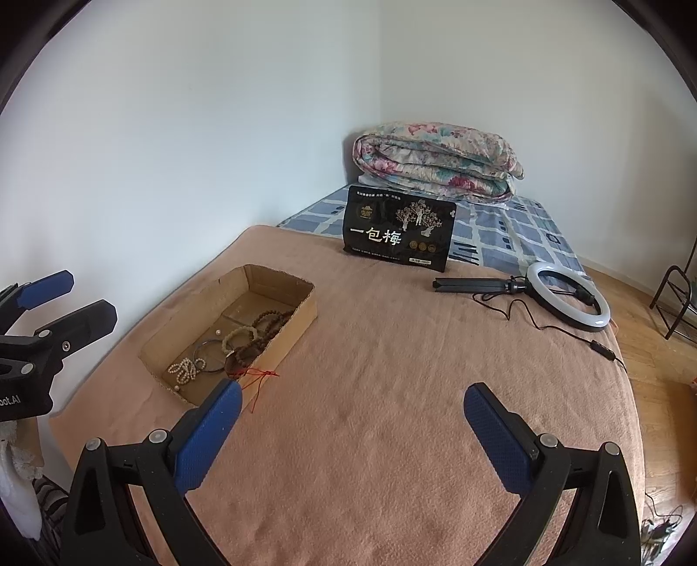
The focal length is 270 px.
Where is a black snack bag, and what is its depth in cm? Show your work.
Pixel: (395, 227)
Edge pixels: (390, 261), (404, 193)
Size in pixels = sqrt((404 - 390)^2 + (261 - 193)^2) = 69 px
Actual size ≈ 14.9 cm
Distance = focal length * actual size / size in pixels = 270 * 14.9 / 69 = 58.3 cm
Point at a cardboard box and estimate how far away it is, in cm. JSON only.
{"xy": [231, 303], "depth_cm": 46.4}
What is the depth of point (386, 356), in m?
0.383
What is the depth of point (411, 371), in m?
0.361
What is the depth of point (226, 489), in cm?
22.5
